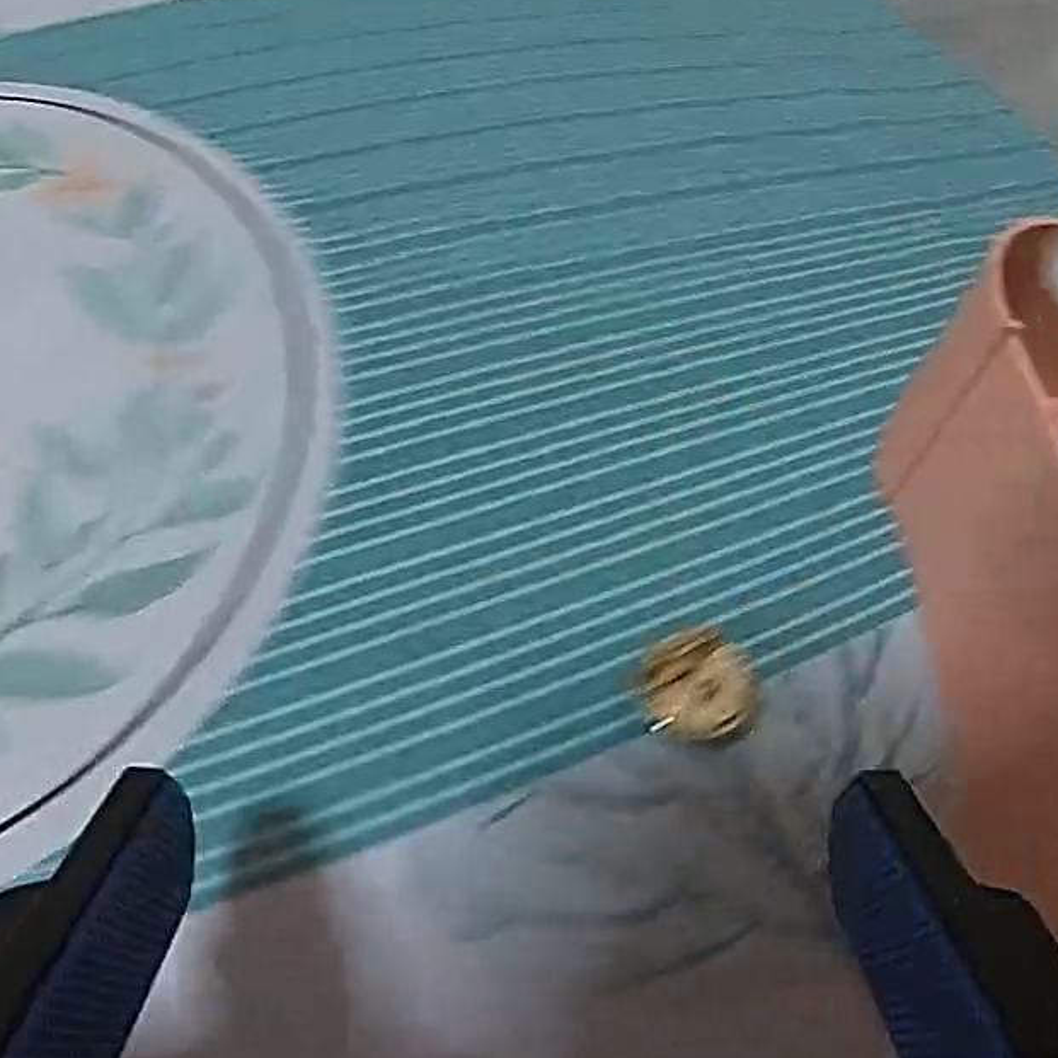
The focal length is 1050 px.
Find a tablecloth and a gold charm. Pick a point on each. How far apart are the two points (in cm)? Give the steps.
Tablecloth: at (506, 181), depth ≈ 22.8 cm
Gold charm: at (697, 684), depth ≈ 16.0 cm
Offset across the image ≈ 10.6 cm
Depth offset = 22.8 − 16.0 = 6.8 cm
Distance = √(offset across the image² + depth offset²) = √(10.6² + 6.8²) = 12.6 cm
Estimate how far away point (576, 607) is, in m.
0.167
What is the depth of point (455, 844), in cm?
14.2
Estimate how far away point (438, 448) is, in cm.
18.1
